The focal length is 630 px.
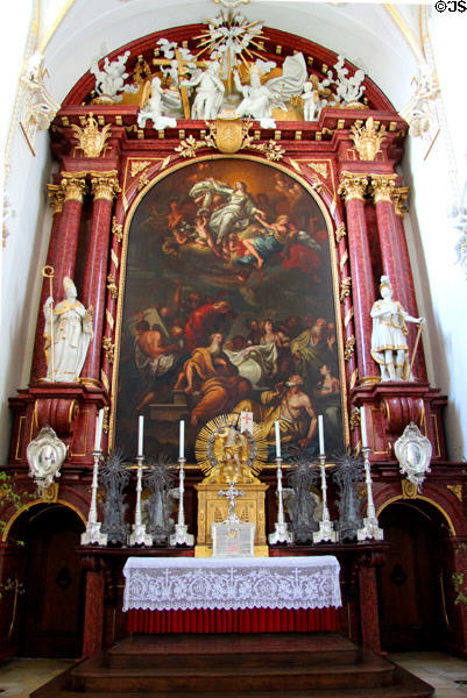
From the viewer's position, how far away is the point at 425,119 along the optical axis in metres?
9.73

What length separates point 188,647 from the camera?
5.34 meters

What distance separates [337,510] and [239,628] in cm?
292

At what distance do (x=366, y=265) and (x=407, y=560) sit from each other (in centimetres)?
434

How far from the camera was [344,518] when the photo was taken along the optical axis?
7.48 metres

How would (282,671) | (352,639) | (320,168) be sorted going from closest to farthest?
(282,671), (352,639), (320,168)

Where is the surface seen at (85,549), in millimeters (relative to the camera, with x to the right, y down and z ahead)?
(-1588, 2157, 6711)

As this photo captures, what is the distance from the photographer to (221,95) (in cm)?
1106

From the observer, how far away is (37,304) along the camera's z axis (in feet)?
31.3

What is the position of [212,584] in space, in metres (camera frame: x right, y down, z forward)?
(-0.19, 2.11, 5.59)

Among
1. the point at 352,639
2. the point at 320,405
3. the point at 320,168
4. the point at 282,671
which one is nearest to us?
the point at 282,671

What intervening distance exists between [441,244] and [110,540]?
6.26 meters

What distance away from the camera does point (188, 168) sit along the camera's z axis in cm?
1073

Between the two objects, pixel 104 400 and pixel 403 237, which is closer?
pixel 104 400

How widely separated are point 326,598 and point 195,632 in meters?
1.24

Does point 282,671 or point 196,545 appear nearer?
point 282,671

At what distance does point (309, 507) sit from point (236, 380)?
89.9 inches

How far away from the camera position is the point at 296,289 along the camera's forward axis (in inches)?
388

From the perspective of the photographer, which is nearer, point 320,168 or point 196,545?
point 196,545

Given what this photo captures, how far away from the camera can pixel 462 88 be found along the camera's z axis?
28.1 ft

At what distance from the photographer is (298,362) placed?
30.6 feet

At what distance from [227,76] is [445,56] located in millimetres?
3975

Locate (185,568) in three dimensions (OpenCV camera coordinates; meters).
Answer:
(-0.43, 1.98, 5.64)
